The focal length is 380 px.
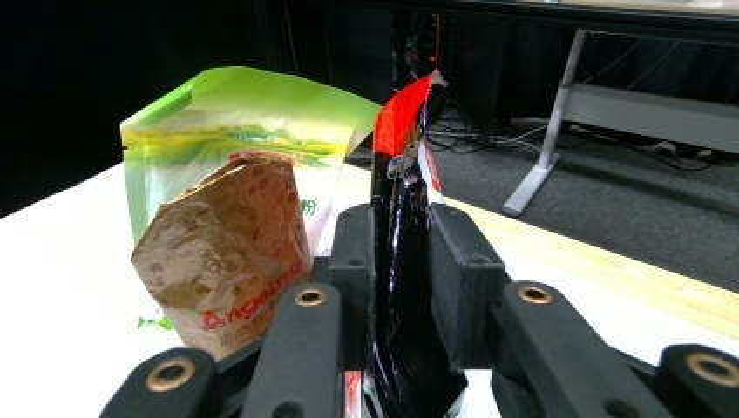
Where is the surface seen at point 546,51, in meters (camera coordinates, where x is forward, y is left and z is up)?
(1.767, -0.834, 0.740)

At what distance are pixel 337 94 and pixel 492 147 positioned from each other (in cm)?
173.8

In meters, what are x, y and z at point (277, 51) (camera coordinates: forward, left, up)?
(1.356, 0.326, 0.566)

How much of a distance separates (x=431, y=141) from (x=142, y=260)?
182.3 centimetres

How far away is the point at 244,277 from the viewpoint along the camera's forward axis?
0.195 meters

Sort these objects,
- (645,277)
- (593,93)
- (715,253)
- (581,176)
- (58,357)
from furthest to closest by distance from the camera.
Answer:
(581,176) > (593,93) > (715,253) > (645,277) > (58,357)

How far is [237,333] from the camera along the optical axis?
0.686 ft

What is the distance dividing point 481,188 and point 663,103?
0.698 meters

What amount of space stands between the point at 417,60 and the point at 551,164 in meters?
0.782

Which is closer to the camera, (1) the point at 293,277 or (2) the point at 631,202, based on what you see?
(1) the point at 293,277

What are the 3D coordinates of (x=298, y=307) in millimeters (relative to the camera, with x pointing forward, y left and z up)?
(66, 12, -17)

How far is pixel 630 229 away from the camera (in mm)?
1355

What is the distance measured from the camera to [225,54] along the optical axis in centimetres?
135.7

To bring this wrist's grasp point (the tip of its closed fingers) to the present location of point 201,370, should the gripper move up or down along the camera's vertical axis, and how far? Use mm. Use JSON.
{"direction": "down", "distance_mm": 17}

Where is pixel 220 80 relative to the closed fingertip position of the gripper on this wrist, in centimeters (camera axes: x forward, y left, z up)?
(8.7, 8.7, 7.4)

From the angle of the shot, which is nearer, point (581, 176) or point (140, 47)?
point (140, 47)

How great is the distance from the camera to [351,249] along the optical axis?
8.3cm

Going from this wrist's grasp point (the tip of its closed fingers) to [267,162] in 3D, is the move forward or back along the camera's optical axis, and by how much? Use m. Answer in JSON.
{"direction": "forward", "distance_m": 0.072}

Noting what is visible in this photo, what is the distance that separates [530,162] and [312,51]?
1.069 metres

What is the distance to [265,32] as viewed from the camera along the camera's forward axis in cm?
128.8

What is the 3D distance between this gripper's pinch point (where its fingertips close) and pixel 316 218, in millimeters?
161

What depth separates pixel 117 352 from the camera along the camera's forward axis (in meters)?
0.301

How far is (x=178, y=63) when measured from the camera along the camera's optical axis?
1.230 metres

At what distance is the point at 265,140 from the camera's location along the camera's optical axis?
24.0cm

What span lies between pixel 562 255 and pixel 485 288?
364mm

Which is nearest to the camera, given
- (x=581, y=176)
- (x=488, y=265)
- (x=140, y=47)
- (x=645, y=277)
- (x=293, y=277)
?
(x=488, y=265)

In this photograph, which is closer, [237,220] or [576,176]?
[237,220]
